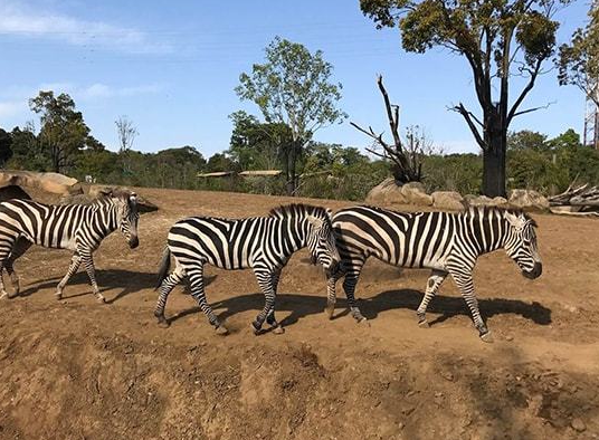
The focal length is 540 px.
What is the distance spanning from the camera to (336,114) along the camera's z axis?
1177 inches

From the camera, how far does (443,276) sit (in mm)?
7174

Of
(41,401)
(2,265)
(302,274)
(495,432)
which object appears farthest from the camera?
(302,274)

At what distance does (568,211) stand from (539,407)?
563 inches

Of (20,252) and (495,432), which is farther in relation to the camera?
(20,252)

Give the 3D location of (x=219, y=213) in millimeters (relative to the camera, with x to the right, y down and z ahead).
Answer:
(-2015, -154, 13560)

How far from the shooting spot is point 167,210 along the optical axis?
13836mm

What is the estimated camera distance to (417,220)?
713 centimetres

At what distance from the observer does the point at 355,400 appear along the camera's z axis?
5.33 meters

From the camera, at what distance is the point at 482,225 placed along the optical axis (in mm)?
6853

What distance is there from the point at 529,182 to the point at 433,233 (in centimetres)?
2259

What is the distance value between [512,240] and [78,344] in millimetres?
5396

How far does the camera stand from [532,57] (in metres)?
20.6

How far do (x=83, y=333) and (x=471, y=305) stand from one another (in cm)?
472

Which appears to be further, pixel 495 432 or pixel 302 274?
pixel 302 274

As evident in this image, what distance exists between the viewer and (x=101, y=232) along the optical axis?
7.93 meters

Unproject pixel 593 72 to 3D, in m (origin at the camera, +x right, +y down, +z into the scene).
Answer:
(12.33, -6.21, 23.02)

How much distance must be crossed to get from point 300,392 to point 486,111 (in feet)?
56.4

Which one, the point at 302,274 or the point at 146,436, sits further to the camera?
the point at 302,274

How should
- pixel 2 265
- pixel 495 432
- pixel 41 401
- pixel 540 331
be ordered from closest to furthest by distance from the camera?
pixel 495 432 → pixel 41 401 → pixel 540 331 → pixel 2 265

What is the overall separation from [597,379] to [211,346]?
4.02 m

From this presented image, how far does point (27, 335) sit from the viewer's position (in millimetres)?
6536

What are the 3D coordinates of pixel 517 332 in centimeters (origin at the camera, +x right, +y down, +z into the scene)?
(271, 140, 682)
